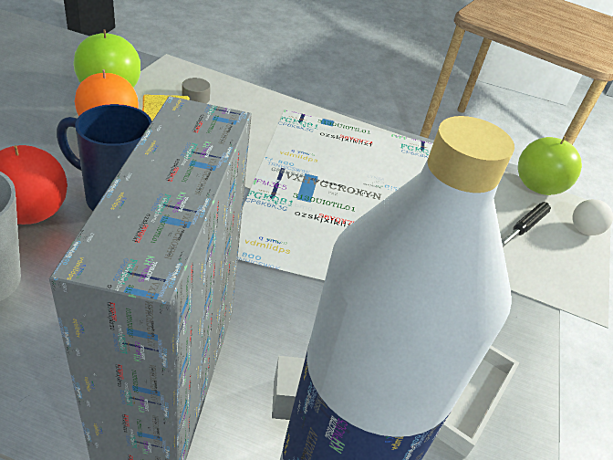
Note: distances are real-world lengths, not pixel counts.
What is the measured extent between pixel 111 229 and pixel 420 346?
16.3cm

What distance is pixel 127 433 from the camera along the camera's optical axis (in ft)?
1.175

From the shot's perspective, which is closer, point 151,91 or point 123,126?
point 123,126

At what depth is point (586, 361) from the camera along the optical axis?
135.9 centimetres

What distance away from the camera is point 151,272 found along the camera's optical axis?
27.9 cm

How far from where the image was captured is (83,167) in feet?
1.897

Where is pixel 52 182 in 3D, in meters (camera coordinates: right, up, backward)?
(-0.243, 0.045, -0.555)

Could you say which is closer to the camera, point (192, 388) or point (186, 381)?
point (186, 381)

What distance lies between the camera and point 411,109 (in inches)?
82.44

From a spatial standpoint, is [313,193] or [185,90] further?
[185,90]

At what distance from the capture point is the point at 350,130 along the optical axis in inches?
31.24

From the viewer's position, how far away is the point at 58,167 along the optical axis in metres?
0.569

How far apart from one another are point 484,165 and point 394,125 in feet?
5.973

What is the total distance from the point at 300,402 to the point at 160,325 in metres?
0.110

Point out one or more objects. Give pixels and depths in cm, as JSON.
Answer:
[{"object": "screwdriver", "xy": [528, 221], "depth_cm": 68.2}, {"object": "box", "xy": [155, 284], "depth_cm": 27.4}]

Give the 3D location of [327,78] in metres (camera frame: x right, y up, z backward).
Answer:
(0.076, 0.560, -2.166)

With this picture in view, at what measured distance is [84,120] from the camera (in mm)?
578

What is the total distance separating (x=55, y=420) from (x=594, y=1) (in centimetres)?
218.7
